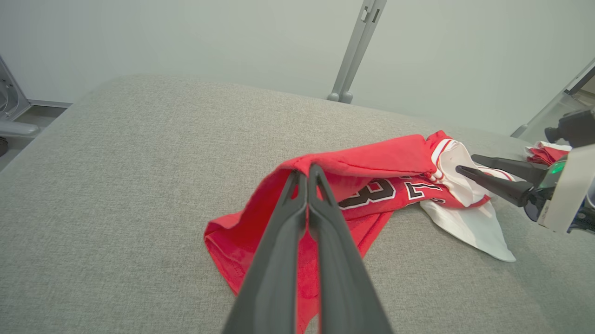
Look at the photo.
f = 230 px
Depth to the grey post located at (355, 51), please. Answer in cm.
about 67 centimeters
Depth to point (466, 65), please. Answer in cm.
about 74 centimeters
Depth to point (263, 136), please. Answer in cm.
about 32 centimeters
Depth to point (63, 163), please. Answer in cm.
about 24 centimeters
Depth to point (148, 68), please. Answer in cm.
about 63 centimeters
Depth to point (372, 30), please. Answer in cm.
about 63 centimeters
